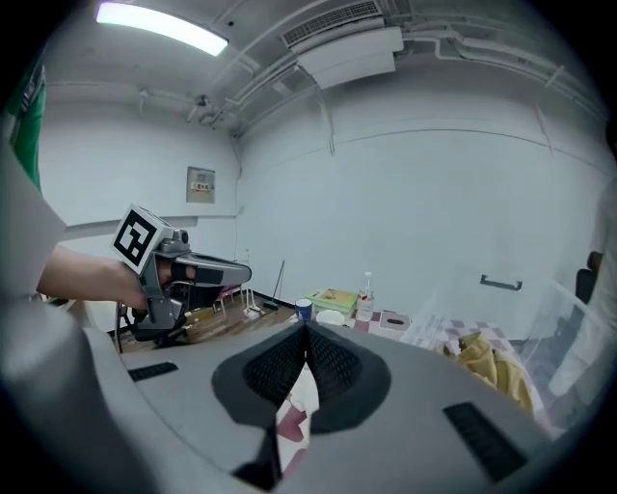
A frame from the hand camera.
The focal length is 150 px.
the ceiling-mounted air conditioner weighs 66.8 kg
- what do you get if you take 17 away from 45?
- taking 17 away from 45 leaves 28.
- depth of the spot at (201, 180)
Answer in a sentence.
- The distance between the camera and the spot at (201, 180) comes out to 1.81 meters.
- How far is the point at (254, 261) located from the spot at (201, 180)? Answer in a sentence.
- As the crow flies, the point at (254, 261) to the spot at (201, 180) is 1.54 meters.
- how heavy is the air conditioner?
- 66.8 kg
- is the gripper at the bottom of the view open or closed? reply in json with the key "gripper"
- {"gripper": "closed"}
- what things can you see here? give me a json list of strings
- ["ceiling light", "air conditioner", "ceiling pipes", "green cloth", "hand-held device with a black and white marker", "person's arm", "clear bottle", "blue cup", "yellow and green box-like item", "checked tablecloth", "golden-brown cloth", "wall handle", "box on the wall"]
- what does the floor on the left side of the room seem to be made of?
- wood or wood-look boards
